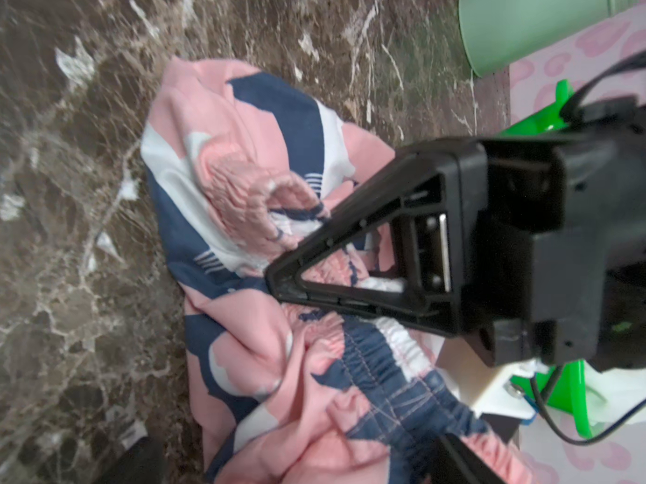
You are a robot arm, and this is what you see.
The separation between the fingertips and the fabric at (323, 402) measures 0.7in.
